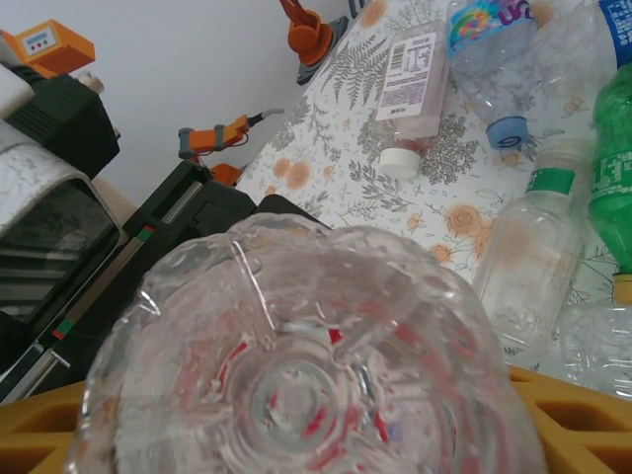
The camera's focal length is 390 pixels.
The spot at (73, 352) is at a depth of 10.9 cm.
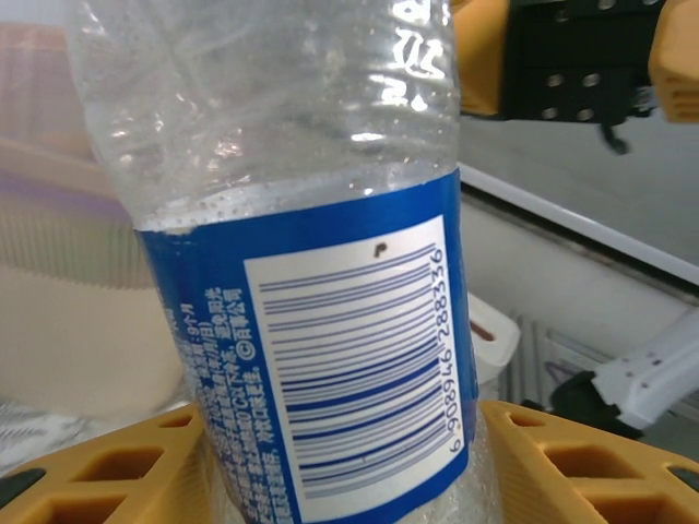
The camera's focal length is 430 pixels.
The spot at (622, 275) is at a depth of 79.1 cm.
